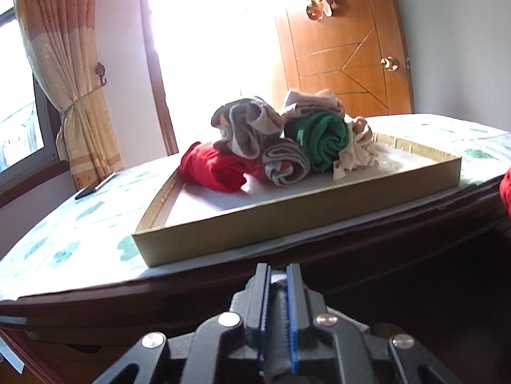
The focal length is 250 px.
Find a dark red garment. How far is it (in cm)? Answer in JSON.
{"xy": [207, 167], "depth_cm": 27.0}
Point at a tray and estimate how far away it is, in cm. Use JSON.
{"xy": [183, 211], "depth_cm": 25.8}
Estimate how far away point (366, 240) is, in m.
0.170
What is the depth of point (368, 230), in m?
0.177
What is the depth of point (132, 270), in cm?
16.7
